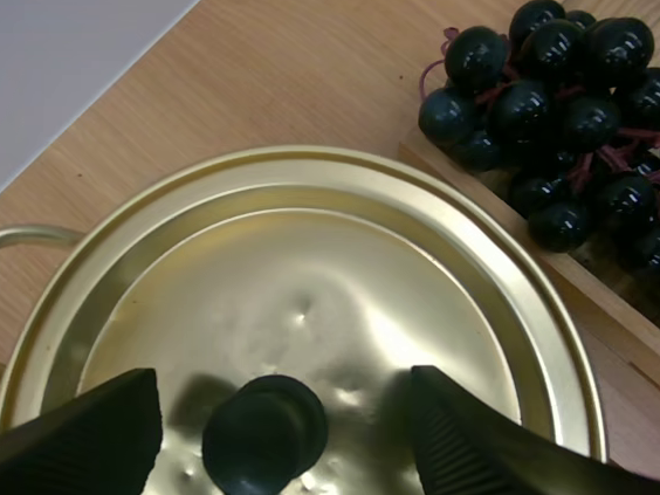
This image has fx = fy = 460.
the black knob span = 0.03 metres
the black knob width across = 0.02 metres
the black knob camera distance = 0.10 metres
